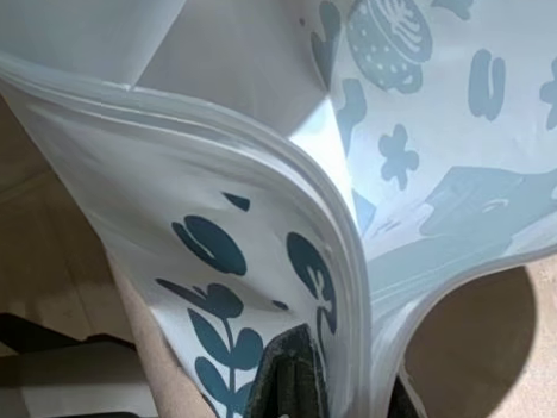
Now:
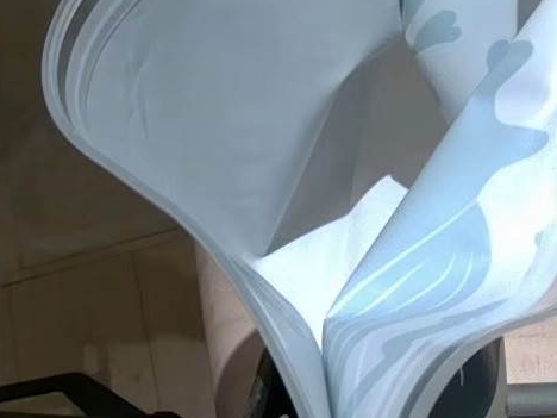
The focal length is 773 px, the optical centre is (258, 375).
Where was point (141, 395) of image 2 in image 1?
[72, 327]
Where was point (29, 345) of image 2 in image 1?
out of view
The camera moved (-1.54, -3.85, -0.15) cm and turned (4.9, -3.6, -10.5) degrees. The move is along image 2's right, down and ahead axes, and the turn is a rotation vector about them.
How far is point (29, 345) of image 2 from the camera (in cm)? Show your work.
Match in image 1: out of view, so can't triangulate
Depth ≈ 114.9 cm
